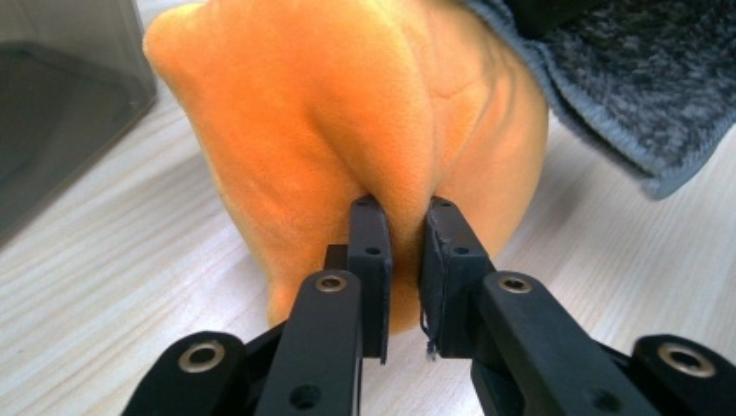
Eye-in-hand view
**For this image, determine the depth of the orange cloth at pixel (348, 130).**
8.7 centimetres

**Looking at this photo, would you say the spot at pixel (224, 378) is nearer to the camera than the spot at pixel (219, 288)? (Y/N)**
Y

**As seen in the photo, which lies farther from the camera: the spot at pixel (148, 267) or the spot at pixel (120, 373)?**
The spot at pixel (148, 267)

**Identify the one closer to the camera: the spot at pixel (155, 342) or the spot at pixel (302, 123).**
The spot at pixel (302, 123)

**In three-dimensional space, how far apart are the spot at pixel (224, 378) and the orange cloth at pixel (348, 130)?**
5.7 centimetres

**What's the distance to the spot at pixel (591, 42) from the camera position?**
12.3 centimetres

